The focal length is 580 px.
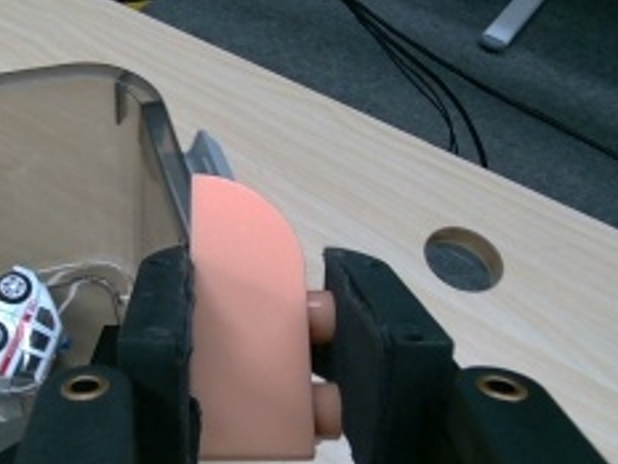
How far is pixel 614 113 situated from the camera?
1.587m

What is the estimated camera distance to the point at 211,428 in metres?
0.086

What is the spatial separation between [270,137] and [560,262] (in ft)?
0.684

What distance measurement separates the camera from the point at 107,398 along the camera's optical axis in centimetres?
6.4

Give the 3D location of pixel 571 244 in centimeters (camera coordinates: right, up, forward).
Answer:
(16.8, -0.9, 41.2)

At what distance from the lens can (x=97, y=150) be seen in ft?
0.900

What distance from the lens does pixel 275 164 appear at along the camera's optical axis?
0.411m

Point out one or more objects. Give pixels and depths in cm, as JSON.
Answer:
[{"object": "pink rounded toy block", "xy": [249, 324], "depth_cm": 9.3}, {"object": "small white toy car", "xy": [11, 324], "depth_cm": 25.6}]

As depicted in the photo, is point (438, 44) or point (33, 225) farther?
point (438, 44)

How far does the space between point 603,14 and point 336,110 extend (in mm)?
1716

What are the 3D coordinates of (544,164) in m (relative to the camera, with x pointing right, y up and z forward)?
(0.526, 0.152, 1.432)

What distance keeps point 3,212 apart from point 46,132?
5.7cm

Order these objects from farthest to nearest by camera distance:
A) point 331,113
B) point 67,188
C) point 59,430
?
point 331,113 → point 67,188 → point 59,430

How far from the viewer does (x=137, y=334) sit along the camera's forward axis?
0.070 m

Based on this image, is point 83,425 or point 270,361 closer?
point 83,425

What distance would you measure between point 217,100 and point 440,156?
170 mm

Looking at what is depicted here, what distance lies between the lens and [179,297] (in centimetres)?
8.1

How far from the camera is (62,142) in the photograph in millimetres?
264
